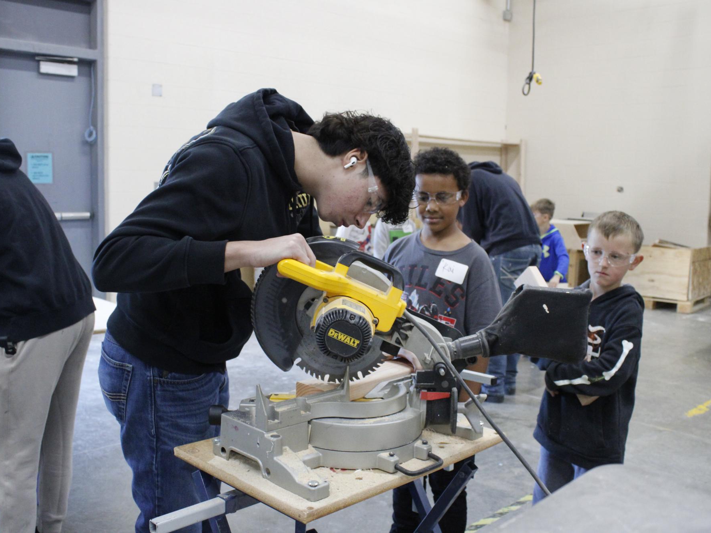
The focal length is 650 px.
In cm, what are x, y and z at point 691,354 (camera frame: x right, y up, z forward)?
(248, -65, 478)

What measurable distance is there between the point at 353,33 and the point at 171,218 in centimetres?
572

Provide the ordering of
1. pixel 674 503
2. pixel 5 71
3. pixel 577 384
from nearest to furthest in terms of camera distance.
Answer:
pixel 674 503, pixel 577 384, pixel 5 71

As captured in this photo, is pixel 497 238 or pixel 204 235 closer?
pixel 204 235

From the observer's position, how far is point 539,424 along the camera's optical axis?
1902 mm

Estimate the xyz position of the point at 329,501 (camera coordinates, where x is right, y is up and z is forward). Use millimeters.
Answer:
(-40, -372, 1030)

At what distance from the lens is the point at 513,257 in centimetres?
363

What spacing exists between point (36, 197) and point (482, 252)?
1319 millimetres

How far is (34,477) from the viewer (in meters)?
1.86

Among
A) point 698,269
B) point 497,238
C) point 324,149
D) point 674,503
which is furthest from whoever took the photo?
point 698,269

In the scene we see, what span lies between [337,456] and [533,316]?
1.38 feet

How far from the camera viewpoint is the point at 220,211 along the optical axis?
46.5 inches

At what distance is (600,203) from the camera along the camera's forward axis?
24.8ft

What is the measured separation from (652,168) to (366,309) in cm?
700

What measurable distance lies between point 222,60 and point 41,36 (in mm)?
1400

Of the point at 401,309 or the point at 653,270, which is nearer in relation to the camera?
the point at 401,309

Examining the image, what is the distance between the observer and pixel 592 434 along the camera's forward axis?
1773mm

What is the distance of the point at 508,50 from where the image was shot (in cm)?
838

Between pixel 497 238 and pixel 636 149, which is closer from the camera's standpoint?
pixel 497 238

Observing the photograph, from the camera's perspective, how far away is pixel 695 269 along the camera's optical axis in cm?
640

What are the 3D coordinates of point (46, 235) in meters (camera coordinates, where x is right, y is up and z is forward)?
(-0.86, 0.09, 1.82)

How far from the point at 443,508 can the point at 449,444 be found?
21 centimetres

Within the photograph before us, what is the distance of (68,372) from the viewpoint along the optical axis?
1.98 metres
